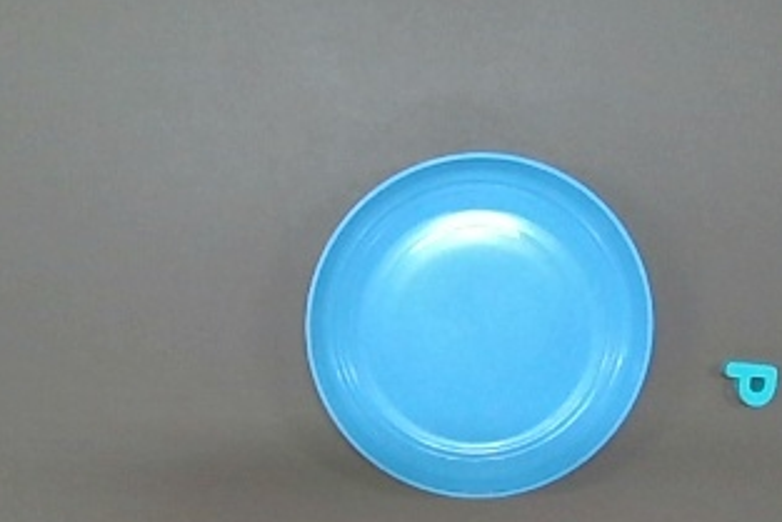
1. 0.31 metres of clearance, enough for the blue plate @ x=480, y=315?
A: No
B: Yes
B
2. What's the distance to the blue plate @ x=480, y=315 from the camera position?
A: 1.05 metres
B: 0.57 metres
B
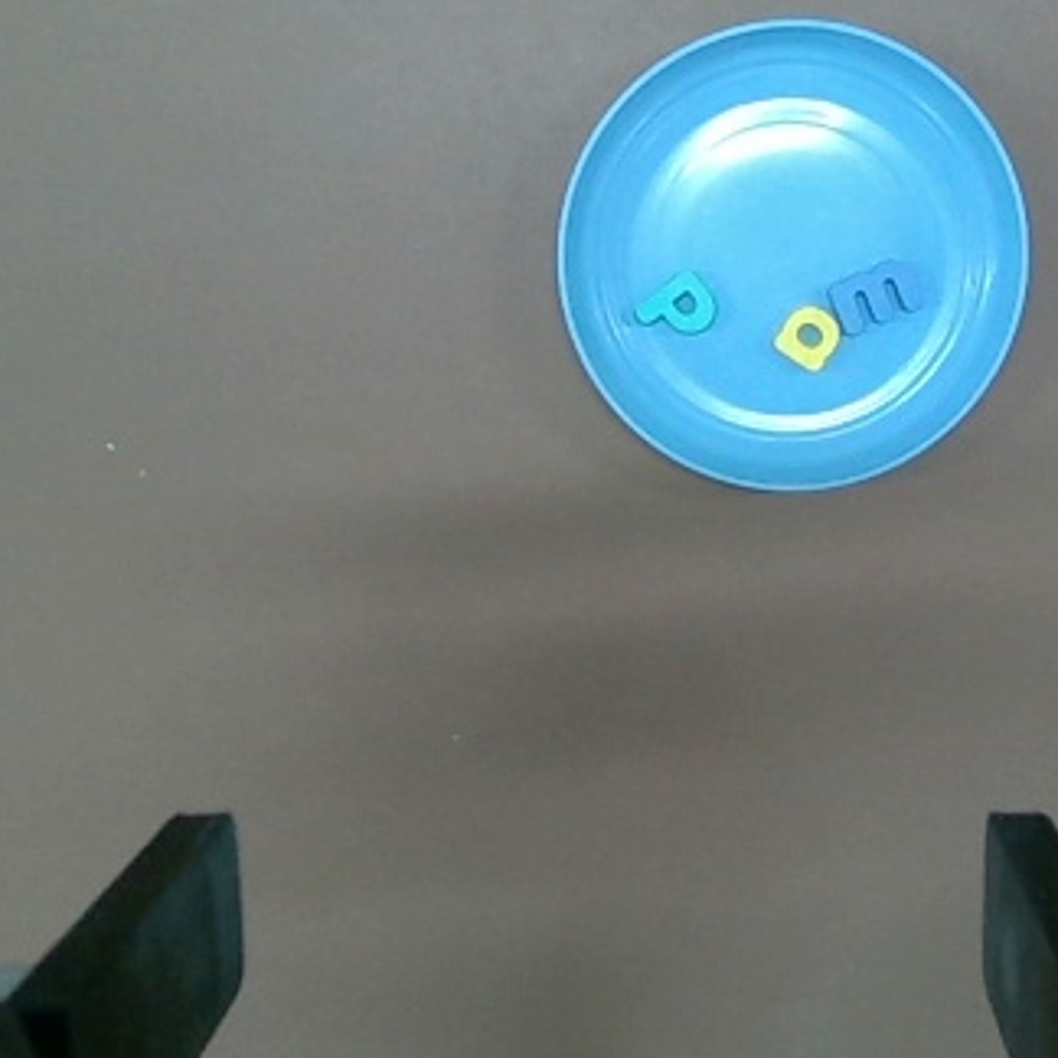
3. What's the distance to the blue plate @ x=798, y=253 from the camera position?
A: 1.96 metres
B: 0.55 metres
C: 1.04 metres
D: 0.29 metres
B
